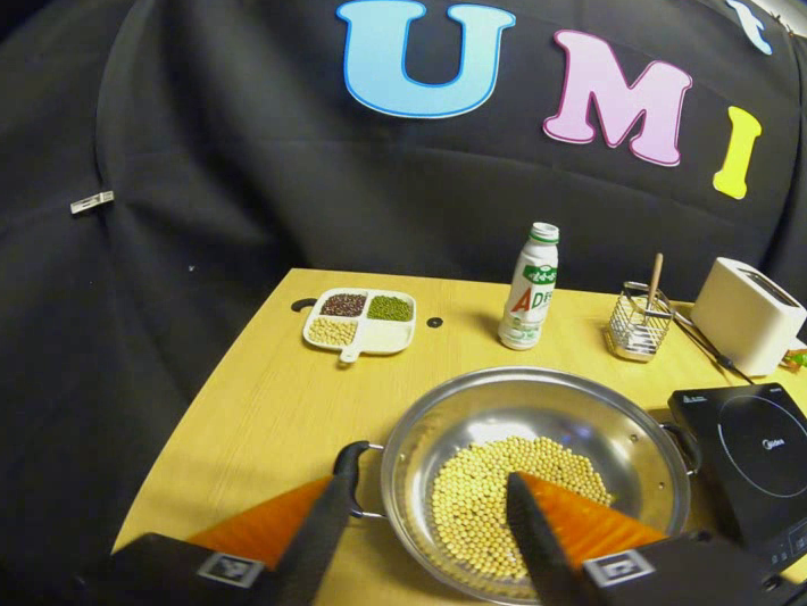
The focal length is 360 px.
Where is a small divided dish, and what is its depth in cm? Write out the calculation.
Position in the image: (351, 334)
Edges: (304, 325), (414, 325)
Size in pixels = 414 - 304 = 110 px
Physical size ~ 16.2 cm
Distance = focal length * physical size / size in pixels = 360 * 16.2 / 110 = 53.0 cm
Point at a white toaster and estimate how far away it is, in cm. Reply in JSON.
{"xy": [730, 317], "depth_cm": 48.8}
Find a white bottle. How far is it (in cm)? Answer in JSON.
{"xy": [533, 275], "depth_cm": 45.2}
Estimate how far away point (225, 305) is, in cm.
73.3
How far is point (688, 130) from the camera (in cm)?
56.5
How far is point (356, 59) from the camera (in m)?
0.493
